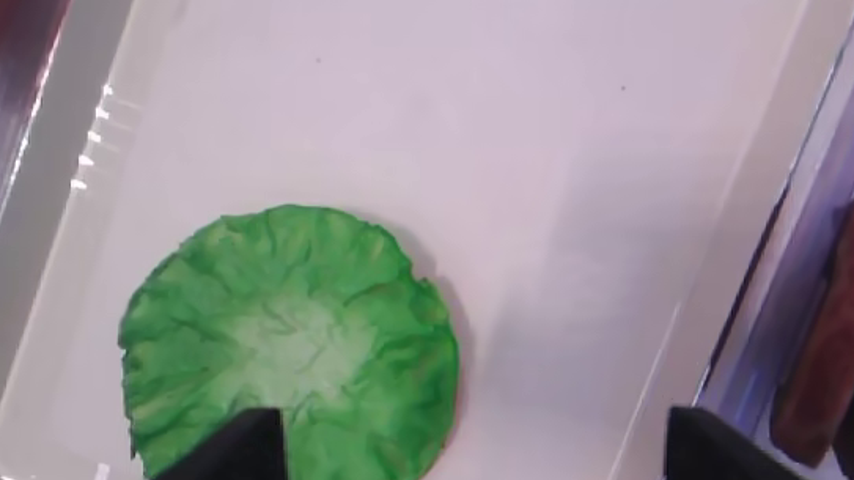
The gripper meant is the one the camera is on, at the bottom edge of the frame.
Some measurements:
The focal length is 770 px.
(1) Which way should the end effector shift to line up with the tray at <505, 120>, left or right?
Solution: right
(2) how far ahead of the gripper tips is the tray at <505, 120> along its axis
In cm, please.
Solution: 18.3
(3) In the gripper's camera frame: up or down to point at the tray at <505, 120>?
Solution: up
